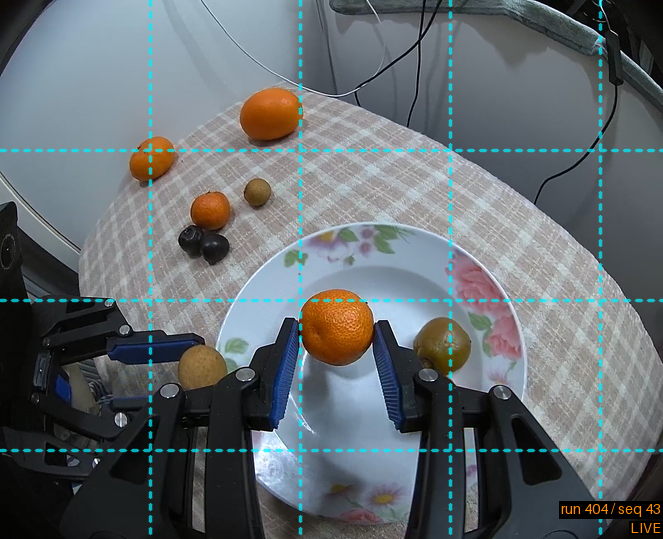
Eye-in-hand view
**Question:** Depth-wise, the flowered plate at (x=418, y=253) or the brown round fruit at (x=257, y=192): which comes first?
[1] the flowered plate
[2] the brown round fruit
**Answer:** [1] the flowered plate

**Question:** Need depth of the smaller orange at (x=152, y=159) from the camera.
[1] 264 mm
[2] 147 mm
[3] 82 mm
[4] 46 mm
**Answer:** [1] 264 mm

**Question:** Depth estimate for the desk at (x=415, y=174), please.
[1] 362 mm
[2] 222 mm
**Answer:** [2] 222 mm

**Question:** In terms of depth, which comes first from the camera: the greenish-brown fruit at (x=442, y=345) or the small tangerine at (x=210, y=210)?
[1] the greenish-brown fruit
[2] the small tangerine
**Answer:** [1] the greenish-brown fruit

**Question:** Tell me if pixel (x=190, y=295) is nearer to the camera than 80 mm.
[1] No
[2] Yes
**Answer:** [1] No

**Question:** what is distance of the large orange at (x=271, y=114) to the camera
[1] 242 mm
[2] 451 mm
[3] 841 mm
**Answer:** [1] 242 mm

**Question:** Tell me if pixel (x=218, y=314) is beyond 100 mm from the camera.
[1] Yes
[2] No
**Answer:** [1] Yes

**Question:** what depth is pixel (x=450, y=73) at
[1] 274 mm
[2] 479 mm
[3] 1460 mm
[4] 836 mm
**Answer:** [1] 274 mm

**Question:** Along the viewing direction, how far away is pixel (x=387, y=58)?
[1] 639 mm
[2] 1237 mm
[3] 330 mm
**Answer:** [3] 330 mm

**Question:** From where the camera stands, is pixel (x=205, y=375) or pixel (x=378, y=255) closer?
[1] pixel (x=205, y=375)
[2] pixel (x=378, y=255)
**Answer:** [1] pixel (x=205, y=375)

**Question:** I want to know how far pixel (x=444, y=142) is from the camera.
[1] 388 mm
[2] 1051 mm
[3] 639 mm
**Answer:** [1] 388 mm

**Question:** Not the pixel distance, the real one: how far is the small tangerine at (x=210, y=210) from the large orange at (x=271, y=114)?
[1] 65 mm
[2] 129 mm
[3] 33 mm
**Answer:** [2] 129 mm

